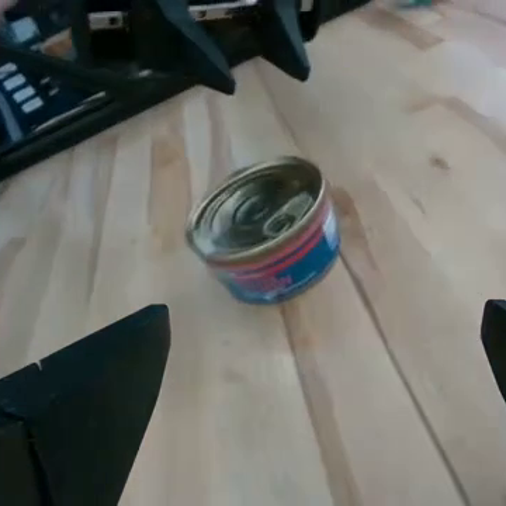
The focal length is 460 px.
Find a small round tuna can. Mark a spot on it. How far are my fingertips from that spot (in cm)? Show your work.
Where the fingertips would meet: at (339, 329), depth ≈ 10.9 cm
Small round tuna can: at (263, 238), depth ≈ 23.7 cm
Forward = object depth - fingertip depth = 23.7 - 10.9 = 12.8 cm
Right of the fingertips ≈ -2.6 cm
Down from the fingertips ≈ -2.5 cm
Straight-line distance = √(forward² + right² + down²) = √(12.8² + (-2.6)² + (-2.5)²) = 13.3 cm
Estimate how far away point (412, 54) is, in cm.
42.3
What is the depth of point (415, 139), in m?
0.33
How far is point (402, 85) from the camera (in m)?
0.39
